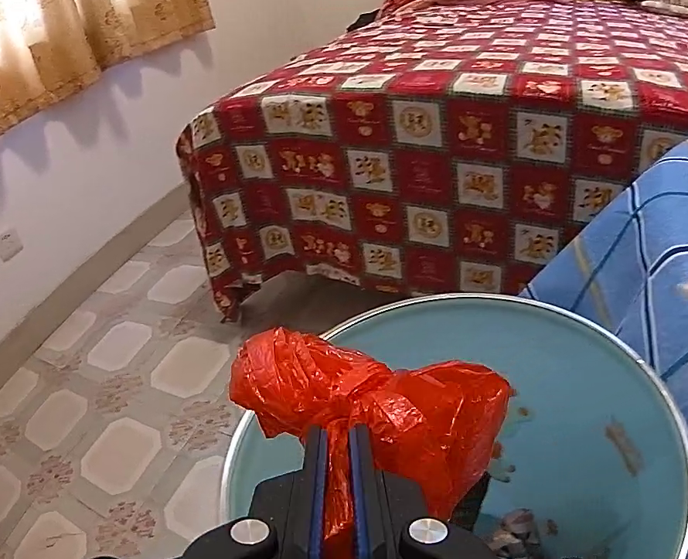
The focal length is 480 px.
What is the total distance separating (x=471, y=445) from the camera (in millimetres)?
127

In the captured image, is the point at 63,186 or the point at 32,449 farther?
the point at 63,186

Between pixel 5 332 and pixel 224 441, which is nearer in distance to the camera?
pixel 224 441

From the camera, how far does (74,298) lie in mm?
1506

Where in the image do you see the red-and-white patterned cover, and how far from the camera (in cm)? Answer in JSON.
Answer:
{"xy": [491, 139], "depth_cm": 69.3}

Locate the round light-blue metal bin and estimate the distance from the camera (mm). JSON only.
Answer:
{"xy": [607, 371], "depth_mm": 227}

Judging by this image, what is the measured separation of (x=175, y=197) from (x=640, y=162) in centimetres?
175.2

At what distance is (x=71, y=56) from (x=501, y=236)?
4.632ft

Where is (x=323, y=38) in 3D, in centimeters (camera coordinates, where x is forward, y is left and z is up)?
(267.3, 11.9, 148.9)

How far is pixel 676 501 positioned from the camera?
0.151 m

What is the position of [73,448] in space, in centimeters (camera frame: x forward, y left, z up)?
(99.2, 67.2, -40.7)

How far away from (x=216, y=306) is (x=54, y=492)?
2.270 ft

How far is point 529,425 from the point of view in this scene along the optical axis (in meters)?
0.300

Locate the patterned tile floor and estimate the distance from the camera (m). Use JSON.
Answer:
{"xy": [120, 371], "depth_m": 1.200}

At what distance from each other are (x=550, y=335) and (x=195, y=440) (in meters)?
0.903

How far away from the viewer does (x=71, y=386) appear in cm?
118.1

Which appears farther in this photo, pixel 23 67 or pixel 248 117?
pixel 23 67

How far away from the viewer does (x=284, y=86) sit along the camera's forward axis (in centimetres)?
85.3

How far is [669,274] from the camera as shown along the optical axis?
249mm

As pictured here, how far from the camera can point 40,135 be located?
4.277 ft
